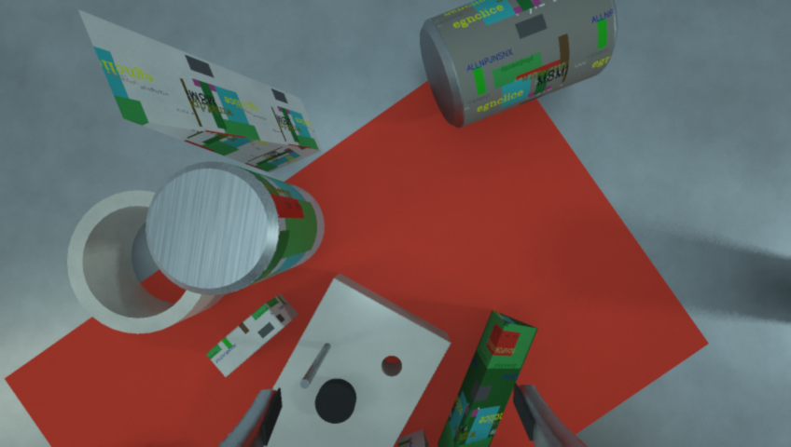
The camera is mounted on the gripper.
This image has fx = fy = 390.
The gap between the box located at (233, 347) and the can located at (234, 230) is 21 millimeters.
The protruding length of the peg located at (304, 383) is 66 millimeters.
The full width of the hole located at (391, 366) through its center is 15 millimeters.
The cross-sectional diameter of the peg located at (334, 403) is 28 millimeters.
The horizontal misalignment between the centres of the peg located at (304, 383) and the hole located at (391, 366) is 49 millimeters.
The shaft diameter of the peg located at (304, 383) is 5 millimeters.
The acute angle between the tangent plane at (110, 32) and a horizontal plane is 74 degrees.
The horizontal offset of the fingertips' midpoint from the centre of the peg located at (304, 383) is 62 millimeters.
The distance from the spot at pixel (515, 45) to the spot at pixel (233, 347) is 269 millimeters.
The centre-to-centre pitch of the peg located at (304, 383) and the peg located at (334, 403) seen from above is 38 millimeters.
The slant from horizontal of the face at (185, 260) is 0 degrees.
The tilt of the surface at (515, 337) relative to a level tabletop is 46 degrees.
